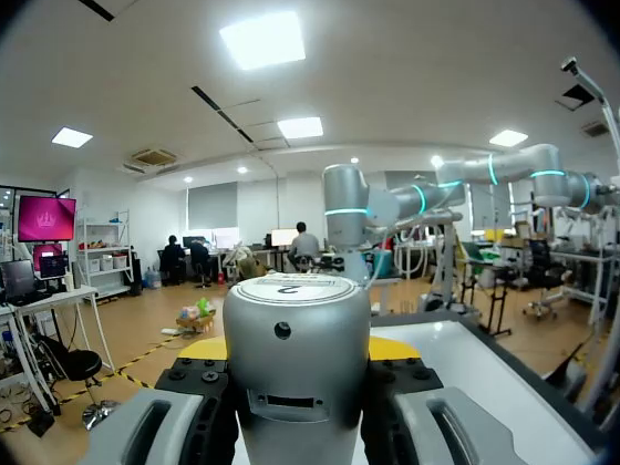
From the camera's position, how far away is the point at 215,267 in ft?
16.852

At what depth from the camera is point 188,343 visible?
6.497 feet

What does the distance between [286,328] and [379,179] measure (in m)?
5.381

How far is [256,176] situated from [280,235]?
1.470 metres

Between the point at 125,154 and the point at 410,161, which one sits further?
the point at 410,161

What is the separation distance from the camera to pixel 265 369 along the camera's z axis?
6.2 cm

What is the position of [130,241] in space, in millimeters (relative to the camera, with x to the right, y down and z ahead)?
(-3791, 176, 3889)

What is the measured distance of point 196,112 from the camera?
2.341 meters

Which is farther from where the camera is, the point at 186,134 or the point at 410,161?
the point at 410,161

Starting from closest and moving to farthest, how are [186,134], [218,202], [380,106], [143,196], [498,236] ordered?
1. [380,106]
2. [186,134]
3. [498,236]
4. [143,196]
5. [218,202]

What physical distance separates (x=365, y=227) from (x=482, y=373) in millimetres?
446

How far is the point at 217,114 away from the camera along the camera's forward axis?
8.272 ft

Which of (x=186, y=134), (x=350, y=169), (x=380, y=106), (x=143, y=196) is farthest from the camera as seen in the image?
(x=143, y=196)

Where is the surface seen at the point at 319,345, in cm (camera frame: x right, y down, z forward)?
(0.3, 3.3, 6.2)

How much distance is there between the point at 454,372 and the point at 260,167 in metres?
4.778

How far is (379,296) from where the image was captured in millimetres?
3546

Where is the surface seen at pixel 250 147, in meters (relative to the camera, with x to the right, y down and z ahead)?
(-1.033, -1.497, 3.851)

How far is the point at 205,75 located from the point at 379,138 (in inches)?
114.62

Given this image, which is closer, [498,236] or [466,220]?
[498,236]

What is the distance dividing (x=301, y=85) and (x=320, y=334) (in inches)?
103.21

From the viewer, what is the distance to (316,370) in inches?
2.42

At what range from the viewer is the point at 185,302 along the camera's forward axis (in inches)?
133.93

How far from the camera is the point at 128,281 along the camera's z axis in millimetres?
3671
